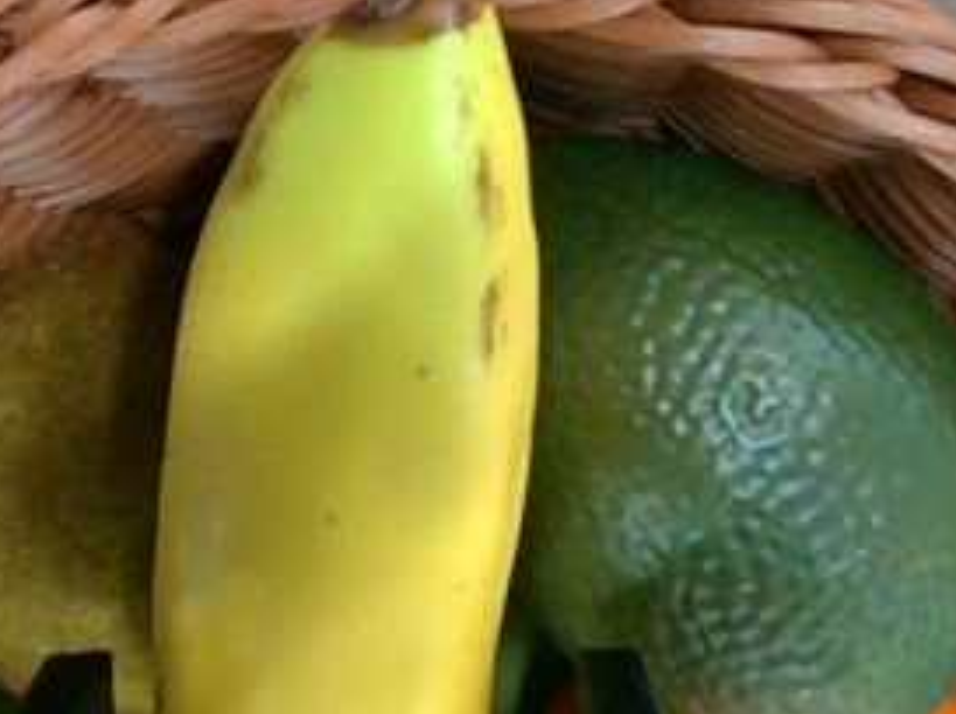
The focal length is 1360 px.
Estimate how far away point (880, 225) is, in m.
0.167
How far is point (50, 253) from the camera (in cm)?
16.9
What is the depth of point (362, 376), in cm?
11.1
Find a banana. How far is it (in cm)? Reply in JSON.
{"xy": [358, 344], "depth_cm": 11.0}
